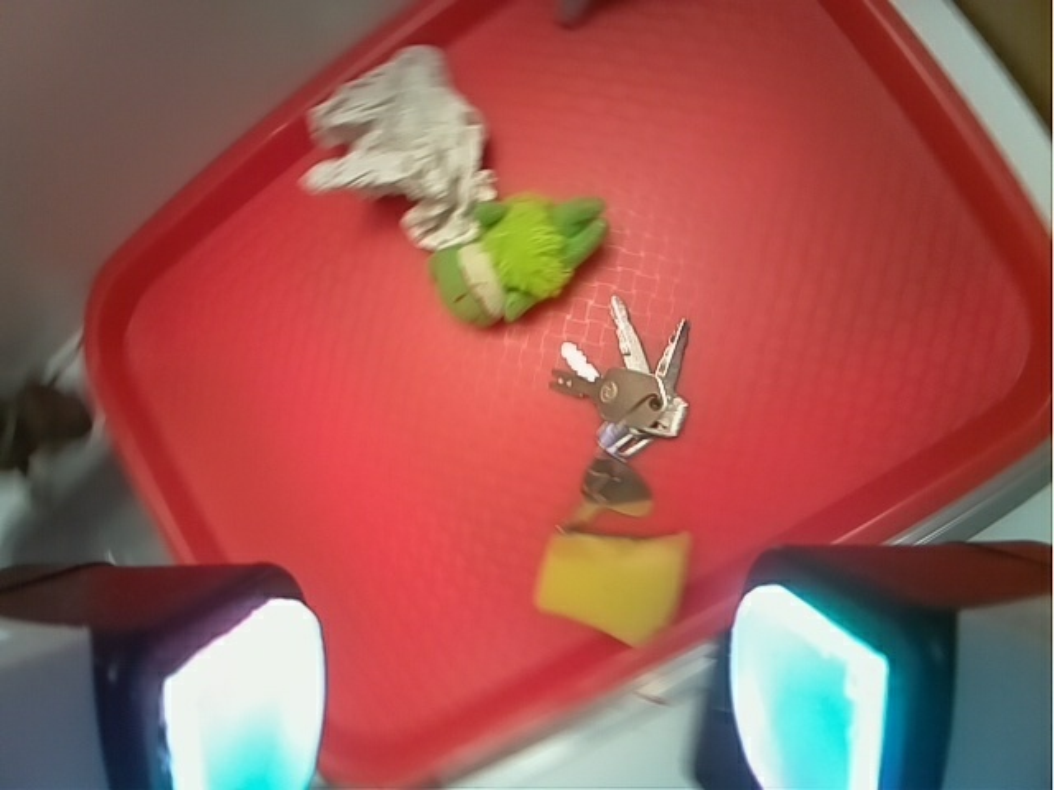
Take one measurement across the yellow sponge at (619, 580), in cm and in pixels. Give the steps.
Physical size: about 5.5 cm
Endpoints: (543, 563), (680, 594)
Apparent size = sqrt((680 - 543)^2 + (594 - 563)^2) = 140 px
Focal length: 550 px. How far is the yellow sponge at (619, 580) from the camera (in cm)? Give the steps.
Depth = focal length * physical size / apparent size = 550 * 5.5 / 140 = 21.6 cm
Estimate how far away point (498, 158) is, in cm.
23.5
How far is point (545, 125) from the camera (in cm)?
23.1
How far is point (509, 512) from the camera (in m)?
0.240
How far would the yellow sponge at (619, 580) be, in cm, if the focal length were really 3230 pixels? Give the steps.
Depth = focal length * physical size / apparent size = 3230 * 5.5 / 140 = 126.9 cm
